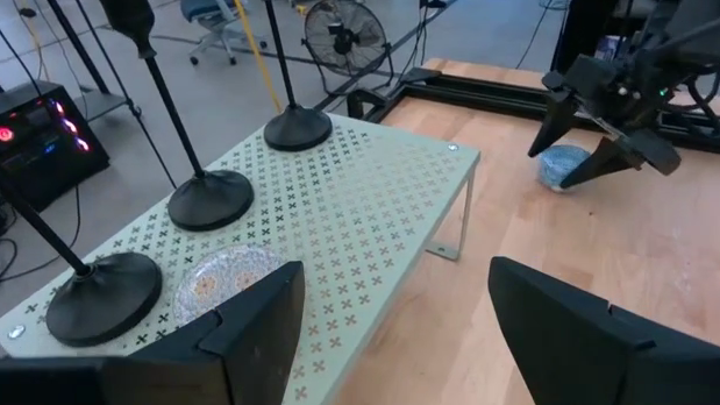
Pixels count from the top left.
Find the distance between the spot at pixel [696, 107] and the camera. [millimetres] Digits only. 535
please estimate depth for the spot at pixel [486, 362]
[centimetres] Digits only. 33.2
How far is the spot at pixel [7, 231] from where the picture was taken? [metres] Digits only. 1.810
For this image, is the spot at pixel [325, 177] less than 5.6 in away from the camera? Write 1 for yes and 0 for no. 0
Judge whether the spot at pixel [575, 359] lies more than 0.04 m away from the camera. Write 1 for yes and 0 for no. 1
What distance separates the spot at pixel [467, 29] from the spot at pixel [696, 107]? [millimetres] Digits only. 2950
